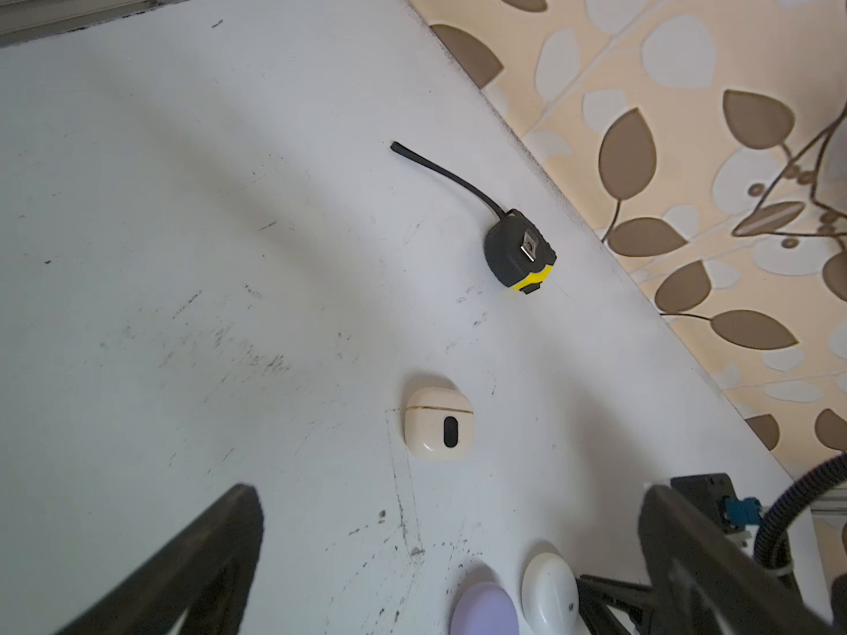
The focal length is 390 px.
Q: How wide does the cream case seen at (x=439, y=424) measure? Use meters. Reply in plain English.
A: Width-wise, the cream case seen at (x=439, y=424) comes in at 0.052 m.
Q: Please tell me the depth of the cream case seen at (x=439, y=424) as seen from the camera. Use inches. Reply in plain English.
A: The cream case seen at (x=439, y=424) has a depth from the camera of 10.3 in.
